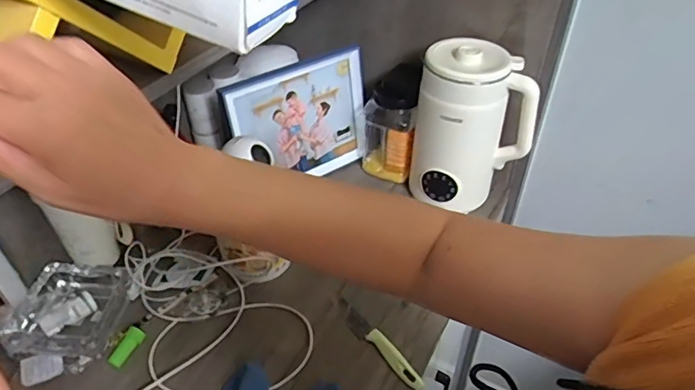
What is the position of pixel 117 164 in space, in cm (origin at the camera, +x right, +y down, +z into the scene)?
(-12.6, -1.7, 27.9)

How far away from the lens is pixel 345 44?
0.992 meters

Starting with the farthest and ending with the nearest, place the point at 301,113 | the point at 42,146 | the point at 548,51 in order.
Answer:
the point at 301,113
the point at 548,51
the point at 42,146

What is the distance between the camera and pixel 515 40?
825 millimetres

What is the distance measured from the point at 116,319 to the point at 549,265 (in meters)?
0.638

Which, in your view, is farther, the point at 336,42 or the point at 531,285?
the point at 336,42

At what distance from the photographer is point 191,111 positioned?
0.936 meters

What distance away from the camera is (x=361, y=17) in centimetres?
92.8

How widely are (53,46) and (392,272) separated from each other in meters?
0.253

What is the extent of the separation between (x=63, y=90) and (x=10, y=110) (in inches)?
1.03

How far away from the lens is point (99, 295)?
0.777 m

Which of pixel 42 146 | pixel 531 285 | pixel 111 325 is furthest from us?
pixel 111 325

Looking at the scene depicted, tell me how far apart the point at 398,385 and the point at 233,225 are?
43.6 centimetres

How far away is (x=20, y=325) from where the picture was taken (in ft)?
2.222

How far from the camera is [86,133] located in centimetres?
26.5

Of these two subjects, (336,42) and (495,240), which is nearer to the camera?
(495,240)

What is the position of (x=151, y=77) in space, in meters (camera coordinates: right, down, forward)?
(-0.200, -0.120, 0.520)

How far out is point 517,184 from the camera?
962 mm

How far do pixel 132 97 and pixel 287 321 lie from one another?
51.1 cm

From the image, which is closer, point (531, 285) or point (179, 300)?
point (531, 285)

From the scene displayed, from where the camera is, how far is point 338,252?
35.0 centimetres

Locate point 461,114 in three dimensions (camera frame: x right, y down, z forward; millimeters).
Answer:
(175, -124, 783)

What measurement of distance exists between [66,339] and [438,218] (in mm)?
583
